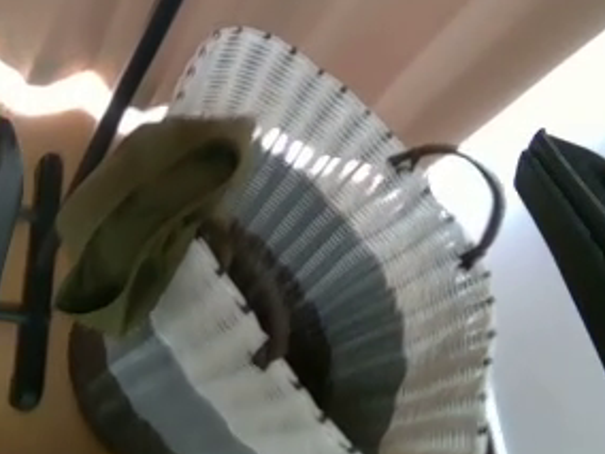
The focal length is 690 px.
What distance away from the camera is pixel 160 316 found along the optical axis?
2.166ft

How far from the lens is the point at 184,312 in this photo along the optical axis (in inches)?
25.30

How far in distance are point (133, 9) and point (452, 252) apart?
0.608 metres

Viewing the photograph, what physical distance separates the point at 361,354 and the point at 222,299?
0.330 m

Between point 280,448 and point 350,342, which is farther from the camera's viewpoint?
point 350,342

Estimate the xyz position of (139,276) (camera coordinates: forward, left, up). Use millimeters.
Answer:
(588, 141, -42)

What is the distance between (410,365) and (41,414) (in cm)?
47.5

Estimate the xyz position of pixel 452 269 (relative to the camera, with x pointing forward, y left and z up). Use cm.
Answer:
(79.2, -16.5, -4.6)

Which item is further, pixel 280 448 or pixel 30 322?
pixel 30 322

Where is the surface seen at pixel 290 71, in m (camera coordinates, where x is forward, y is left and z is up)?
(0.812, 0.014, 0.185)

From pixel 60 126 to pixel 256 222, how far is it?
37.4cm

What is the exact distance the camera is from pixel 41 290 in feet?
3.032

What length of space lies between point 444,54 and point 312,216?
0.384 meters

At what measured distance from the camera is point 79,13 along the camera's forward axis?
3.333 ft

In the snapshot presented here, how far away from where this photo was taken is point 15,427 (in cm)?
85.8

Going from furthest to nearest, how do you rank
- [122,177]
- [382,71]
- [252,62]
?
[382,71] > [252,62] > [122,177]

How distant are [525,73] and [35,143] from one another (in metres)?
0.798

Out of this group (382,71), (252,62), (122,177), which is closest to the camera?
(122,177)

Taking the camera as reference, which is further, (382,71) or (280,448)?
(382,71)

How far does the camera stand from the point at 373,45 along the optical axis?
3.570ft

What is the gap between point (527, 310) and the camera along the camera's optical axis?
1.126 meters

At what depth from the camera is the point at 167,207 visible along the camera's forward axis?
563 millimetres

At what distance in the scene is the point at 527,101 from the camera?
116.2cm
